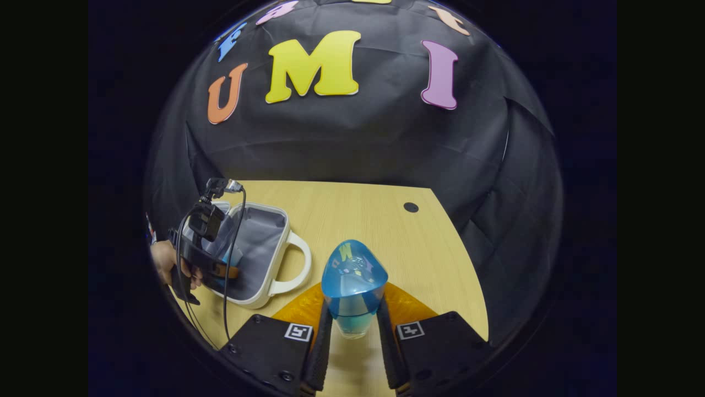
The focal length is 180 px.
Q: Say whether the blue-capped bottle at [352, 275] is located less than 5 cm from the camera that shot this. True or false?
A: false
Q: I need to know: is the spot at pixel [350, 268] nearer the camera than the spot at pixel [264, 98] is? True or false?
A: true
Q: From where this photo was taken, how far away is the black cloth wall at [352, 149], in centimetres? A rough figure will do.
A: around 60 cm
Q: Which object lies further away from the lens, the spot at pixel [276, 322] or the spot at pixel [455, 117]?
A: the spot at pixel [455, 117]
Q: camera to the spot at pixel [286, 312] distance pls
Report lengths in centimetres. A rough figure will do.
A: around 8 cm
